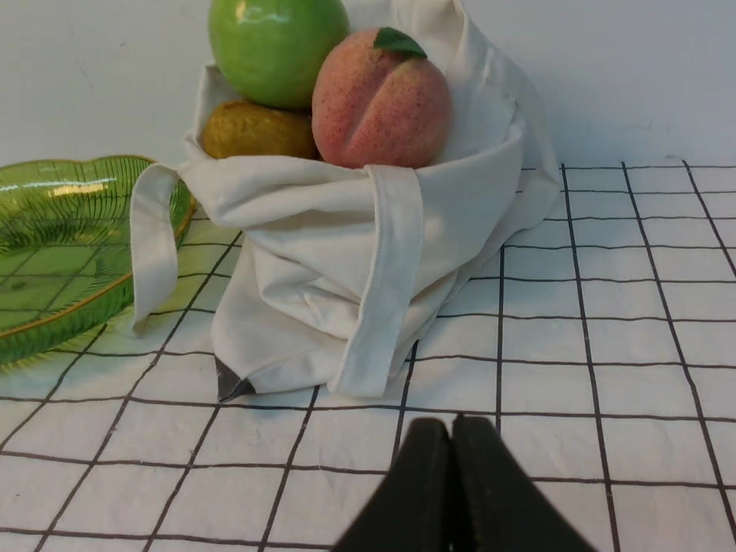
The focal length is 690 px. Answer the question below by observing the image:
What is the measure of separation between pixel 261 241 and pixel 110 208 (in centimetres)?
20.6

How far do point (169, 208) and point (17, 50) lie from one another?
0.754 feet

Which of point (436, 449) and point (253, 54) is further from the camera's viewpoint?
point (253, 54)

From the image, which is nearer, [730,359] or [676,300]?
[730,359]

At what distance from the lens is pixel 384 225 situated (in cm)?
34.0

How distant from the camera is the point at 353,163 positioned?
0.38 m

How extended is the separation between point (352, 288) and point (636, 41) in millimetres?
299

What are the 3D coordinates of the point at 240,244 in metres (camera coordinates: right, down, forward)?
(-0.091, -0.022, 0.508)

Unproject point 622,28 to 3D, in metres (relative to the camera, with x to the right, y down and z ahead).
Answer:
(0.187, -0.182, 0.503)

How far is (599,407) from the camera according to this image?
34.1cm

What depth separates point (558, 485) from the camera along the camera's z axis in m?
0.30

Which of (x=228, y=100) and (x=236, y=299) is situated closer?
(x=236, y=299)

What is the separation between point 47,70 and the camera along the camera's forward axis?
0.59m

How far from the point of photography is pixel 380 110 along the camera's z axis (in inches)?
14.42

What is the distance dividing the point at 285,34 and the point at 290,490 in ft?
0.80

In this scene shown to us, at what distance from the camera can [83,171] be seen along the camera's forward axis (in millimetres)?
561

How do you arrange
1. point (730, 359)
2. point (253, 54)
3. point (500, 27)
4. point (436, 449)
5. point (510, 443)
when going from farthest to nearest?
point (500, 27)
point (253, 54)
point (730, 359)
point (510, 443)
point (436, 449)

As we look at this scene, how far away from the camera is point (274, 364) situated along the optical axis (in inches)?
14.29

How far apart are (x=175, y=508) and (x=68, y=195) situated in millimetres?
324

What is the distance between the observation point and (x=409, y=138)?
1.219ft

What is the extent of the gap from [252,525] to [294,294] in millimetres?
142

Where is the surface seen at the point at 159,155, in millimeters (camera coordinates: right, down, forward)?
(-177, -103, 617)

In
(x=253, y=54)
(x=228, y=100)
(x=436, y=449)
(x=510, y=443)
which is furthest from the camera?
(x=228, y=100)
